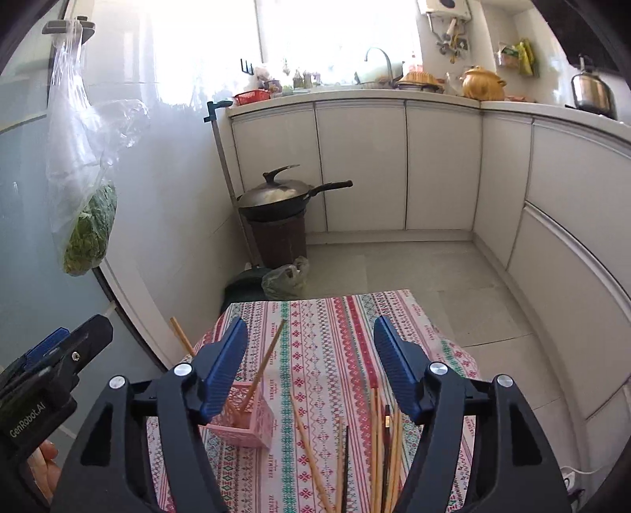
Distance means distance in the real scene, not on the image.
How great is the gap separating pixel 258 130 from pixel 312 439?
1.144m

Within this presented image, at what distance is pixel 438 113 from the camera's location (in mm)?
837

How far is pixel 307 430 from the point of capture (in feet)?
1.020

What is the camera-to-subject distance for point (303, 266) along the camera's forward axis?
1011mm

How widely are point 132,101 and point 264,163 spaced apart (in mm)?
725

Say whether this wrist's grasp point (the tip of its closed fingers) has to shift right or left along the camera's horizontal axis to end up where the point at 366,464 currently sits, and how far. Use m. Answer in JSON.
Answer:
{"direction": "right", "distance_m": 0.078}

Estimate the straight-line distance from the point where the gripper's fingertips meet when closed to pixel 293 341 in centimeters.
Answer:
35.9

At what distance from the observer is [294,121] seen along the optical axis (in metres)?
0.958

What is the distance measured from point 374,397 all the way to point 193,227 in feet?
2.429

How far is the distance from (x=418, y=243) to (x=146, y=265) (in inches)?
48.15

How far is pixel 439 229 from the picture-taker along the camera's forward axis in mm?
1158

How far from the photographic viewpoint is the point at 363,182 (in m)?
1.076

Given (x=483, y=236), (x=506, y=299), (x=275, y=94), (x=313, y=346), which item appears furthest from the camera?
(x=275, y=94)

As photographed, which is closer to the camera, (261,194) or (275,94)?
(261,194)

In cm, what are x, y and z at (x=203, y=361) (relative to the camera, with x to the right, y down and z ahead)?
(-4.1, 3.9, 8.1)

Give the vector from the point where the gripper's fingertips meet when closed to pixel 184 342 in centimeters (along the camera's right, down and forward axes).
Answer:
(-17.4, 7.5, 15.7)

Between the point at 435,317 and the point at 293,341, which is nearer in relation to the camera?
the point at 293,341

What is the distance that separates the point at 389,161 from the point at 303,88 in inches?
33.89

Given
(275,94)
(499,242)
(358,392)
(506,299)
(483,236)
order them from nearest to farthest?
(358,392) → (506,299) → (499,242) → (483,236) → (275,94)

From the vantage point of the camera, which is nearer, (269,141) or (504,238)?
(504,238)

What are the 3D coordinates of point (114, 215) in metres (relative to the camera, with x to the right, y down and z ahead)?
(-0.291, -0.067, 0.266)

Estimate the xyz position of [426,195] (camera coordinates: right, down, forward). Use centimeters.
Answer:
(56.4, -31.8, 106.4)

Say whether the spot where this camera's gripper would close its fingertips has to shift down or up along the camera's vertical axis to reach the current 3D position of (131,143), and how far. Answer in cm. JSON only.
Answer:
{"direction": "up", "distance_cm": 33.6}

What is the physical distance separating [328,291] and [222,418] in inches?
29.78

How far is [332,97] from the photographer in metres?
0.873

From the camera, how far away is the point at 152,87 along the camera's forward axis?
1.490 feet

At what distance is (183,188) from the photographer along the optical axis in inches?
27.27
